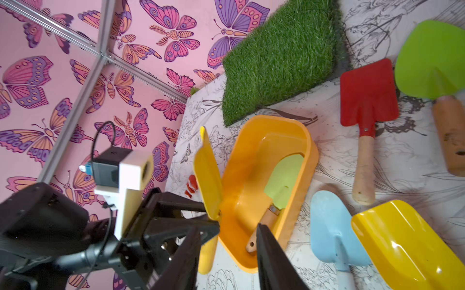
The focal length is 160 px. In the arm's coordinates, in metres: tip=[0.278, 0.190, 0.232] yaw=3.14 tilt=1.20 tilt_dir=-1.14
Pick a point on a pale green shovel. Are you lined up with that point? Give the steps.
Pale green shovel: pixel (284, 180)
Going straight down, the gripper lands at: (347, 243)
Error right in the image: about -0.071 m
Error up in the image: about 0.098 m
Image right, in the arm's axes = (cos(yaw), sin(yaw)) = (cos(3.14), sin(3.14)) = (-1.000, 0.002)
Image up, in the arm's axes = (-sin(yaw), cos(yaw)) = (-0.002, -1.000)
Move = error right * image right + error up * image up = -0.071 * (-1.000, 0.002) + 0.098 * (-0.002, -1.000) = (0.071, -0.098) m
Target = tip + move = (0.278, 0.190) + (0.071, -0.098) = (0.349, 0.092) m
Length of the move = sqrt(0.071^2 + (-0.098)^2) = 0.121 m
Lined up (within 0.02 m)? 0.121 >= 0.02, so no
